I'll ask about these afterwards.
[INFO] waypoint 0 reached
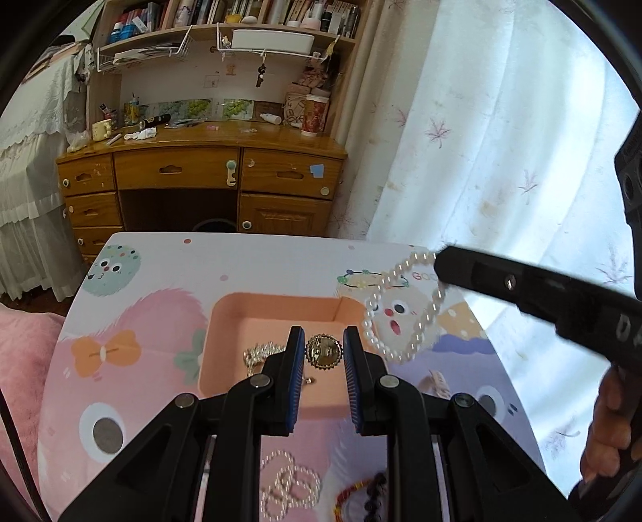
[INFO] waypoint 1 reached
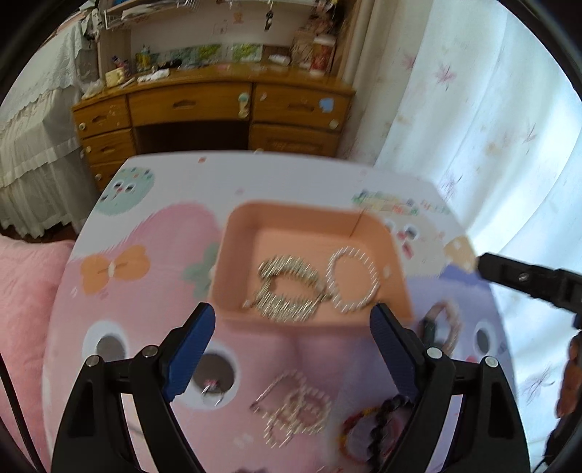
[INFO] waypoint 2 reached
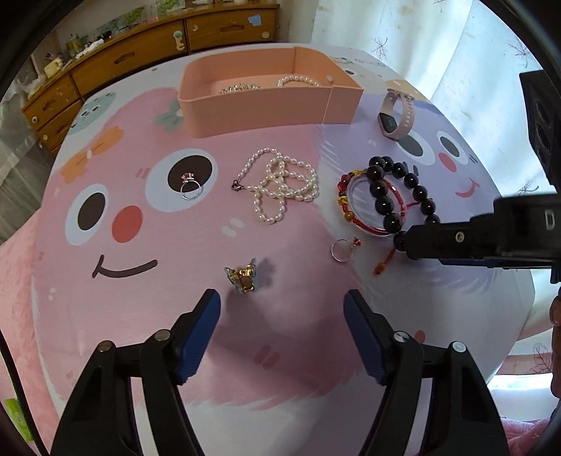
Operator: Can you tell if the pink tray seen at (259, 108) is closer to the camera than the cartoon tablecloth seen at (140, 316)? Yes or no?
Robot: No.
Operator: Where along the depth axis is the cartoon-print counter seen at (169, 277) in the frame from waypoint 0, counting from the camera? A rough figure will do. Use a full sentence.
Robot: Along the camera's viewing axis, the cartoon-print counter seen at (169, 277) in the frame from waypoint 0 is 0.31 meters out.
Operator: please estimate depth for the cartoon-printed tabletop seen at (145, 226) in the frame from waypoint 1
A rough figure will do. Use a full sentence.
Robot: The cartoon-printed tabletop seen at (145, 226) in the frame from waypoint 1 appears at a camera distance of 0.25 meters.
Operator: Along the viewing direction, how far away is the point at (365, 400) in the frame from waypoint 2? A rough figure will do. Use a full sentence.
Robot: From the lens, the point at (365, 400) in the frame from waypoint 2 is about 0.11 meters away.
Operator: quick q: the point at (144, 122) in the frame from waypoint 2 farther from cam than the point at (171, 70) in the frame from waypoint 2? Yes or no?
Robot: No.
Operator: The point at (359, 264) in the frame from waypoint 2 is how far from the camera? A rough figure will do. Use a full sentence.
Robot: In camera coordinates, the point at (359, 264) in the frame from waypoint 2 has a depth of 0.15 meters.
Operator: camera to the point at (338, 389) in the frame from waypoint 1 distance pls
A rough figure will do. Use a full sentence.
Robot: Looking through the camera, the point at (338, 389) in the frame from waypoint 1 is about 0.17 meters away.
